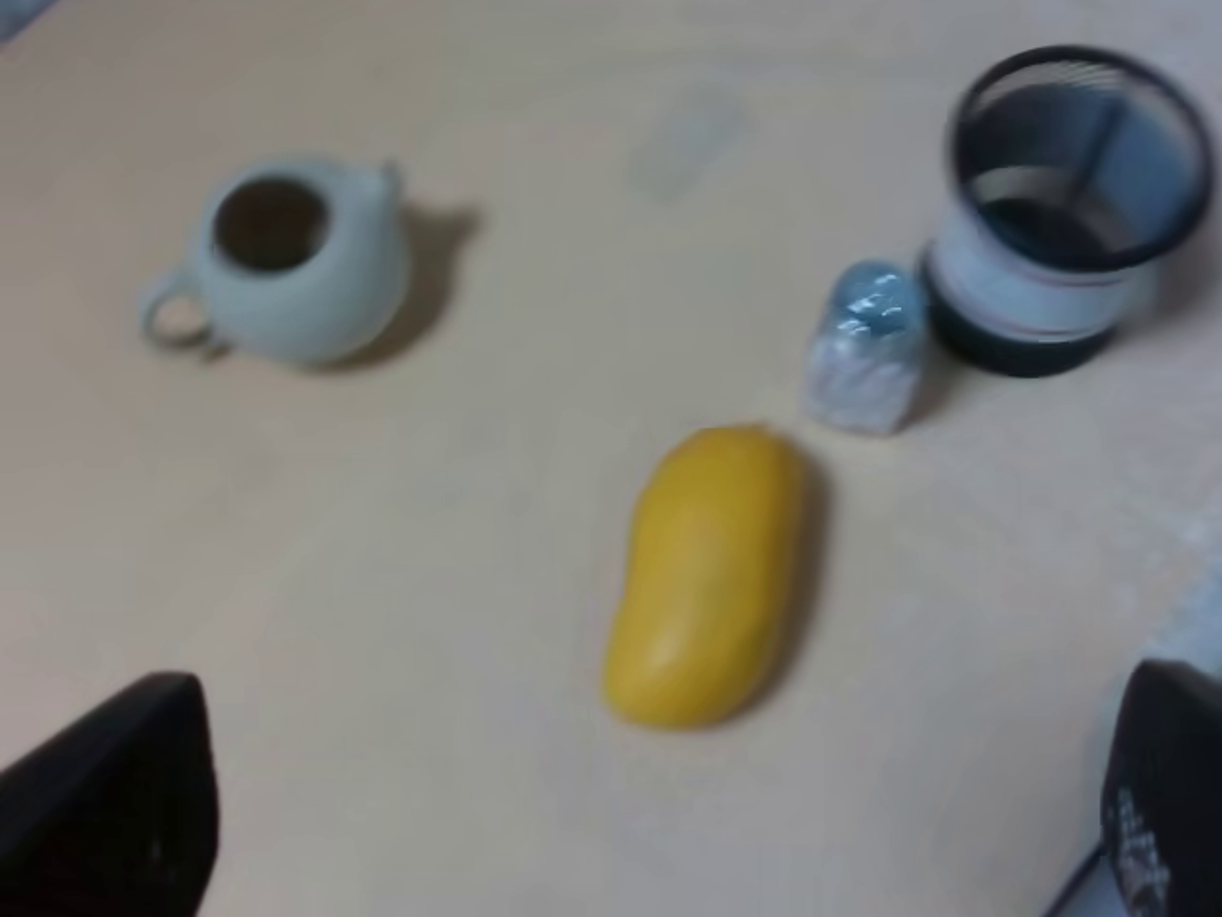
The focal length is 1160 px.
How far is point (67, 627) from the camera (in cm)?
45.7
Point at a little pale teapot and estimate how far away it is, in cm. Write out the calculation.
Location: (294, 272)
Opposite edges: (189, 254), (410, 267)
Span in pixels = sqrt((410 - 189)^2 + (267 - 254)^2) = 221 px
True span: about 8.4 cm
Distance from the camera = focal length * true span / span in pixels = 1160 * 8.4 / 221 = 44.1 cm
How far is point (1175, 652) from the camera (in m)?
0.422
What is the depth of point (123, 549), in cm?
46.6
